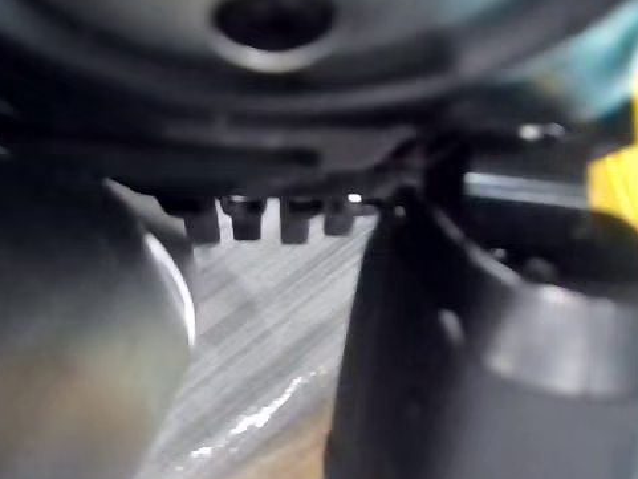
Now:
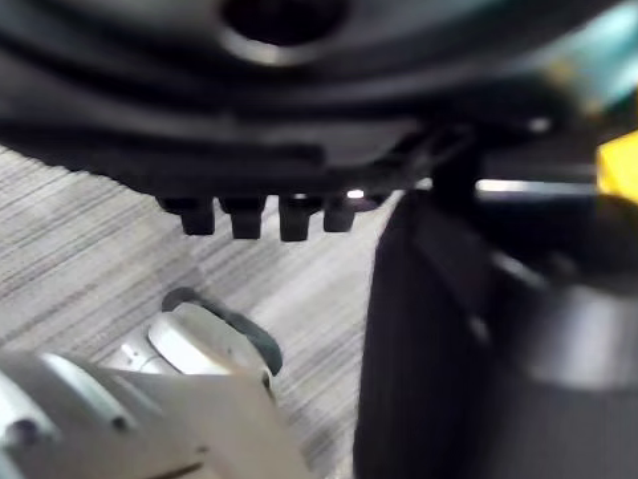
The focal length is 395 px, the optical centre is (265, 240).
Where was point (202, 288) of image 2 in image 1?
hidden
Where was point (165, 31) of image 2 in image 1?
moved
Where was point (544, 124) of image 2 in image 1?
moved
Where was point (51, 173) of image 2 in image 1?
hidden
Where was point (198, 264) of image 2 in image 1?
hidden
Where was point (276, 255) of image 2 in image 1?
hidden
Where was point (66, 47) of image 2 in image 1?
on the gripper
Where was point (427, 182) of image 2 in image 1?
on the gripper
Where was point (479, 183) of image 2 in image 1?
moved
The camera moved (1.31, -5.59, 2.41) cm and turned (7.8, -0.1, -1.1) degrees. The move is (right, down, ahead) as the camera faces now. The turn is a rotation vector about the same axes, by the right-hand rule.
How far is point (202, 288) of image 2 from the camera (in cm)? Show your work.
In image 1: hidden, so can't triangulate
Estimated depth ~ 58.7 cm
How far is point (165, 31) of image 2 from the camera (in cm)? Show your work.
In image 1: it moved, so can't triangulate
Estimated depth ~ 4.4 cm
